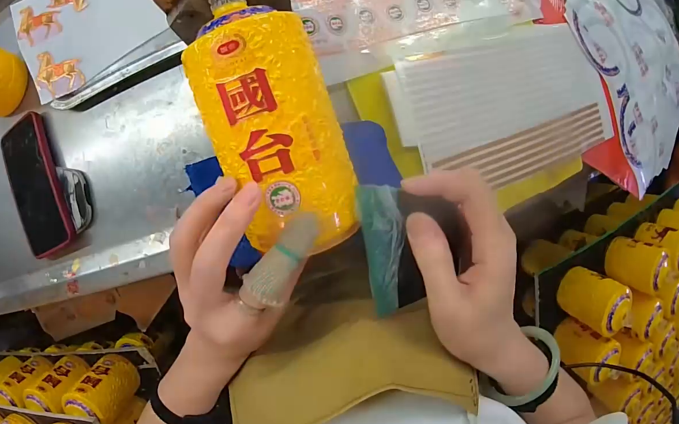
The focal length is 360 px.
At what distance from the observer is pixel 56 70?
10.99 inches

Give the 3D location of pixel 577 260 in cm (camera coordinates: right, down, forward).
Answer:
(45.8, 10.1, 55.9)

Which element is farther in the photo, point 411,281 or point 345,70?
point 345,70

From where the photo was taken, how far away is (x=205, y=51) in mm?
182

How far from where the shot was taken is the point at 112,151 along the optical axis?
31.3 centimetres

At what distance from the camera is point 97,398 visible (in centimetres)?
39.5

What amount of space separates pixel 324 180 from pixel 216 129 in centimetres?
7.5

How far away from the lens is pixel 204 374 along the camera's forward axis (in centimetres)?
26.6

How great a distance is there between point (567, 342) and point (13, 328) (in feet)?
4.704

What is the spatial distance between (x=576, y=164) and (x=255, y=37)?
37.1cm

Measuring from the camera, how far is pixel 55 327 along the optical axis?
1.817ft

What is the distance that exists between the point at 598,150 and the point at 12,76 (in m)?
0.714

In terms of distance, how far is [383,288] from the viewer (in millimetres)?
235

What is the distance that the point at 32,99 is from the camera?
29.5 centimetres

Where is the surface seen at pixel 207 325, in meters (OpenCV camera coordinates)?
(-0.079, 0.073, 0.203)

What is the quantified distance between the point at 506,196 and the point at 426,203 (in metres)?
0.189

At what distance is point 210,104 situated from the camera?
19.6cm

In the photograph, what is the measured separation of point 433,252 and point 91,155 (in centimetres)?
34.9

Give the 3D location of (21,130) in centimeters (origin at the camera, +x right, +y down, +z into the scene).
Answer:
(-36.8, -8.9, 28.3)
